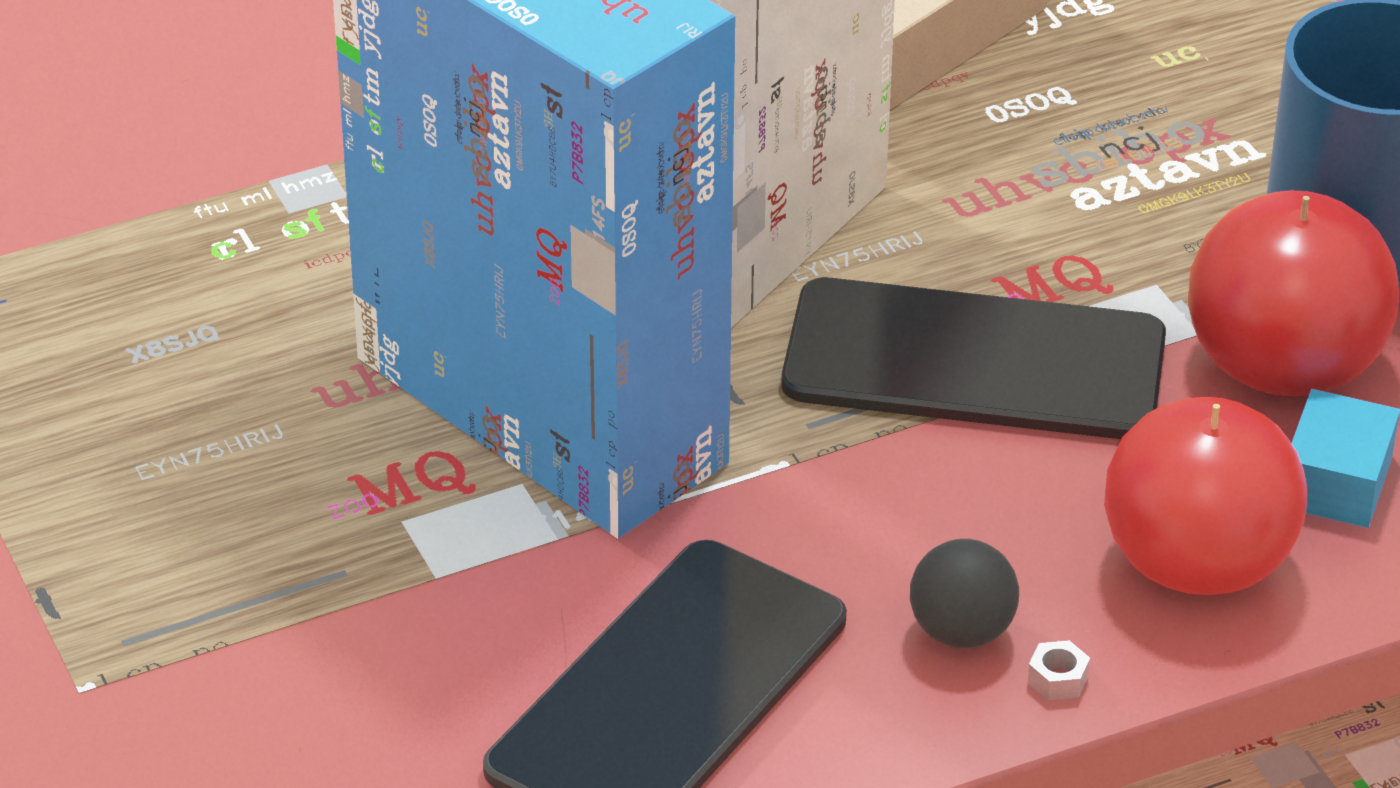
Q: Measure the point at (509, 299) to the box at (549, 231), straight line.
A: 0.05m.
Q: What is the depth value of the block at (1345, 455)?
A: 1.49m.
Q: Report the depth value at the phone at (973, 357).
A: 1.56m.
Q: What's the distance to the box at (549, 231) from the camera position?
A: 1.42m.
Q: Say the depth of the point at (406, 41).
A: 1.43m.
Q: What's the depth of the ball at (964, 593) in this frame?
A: 1.42m.
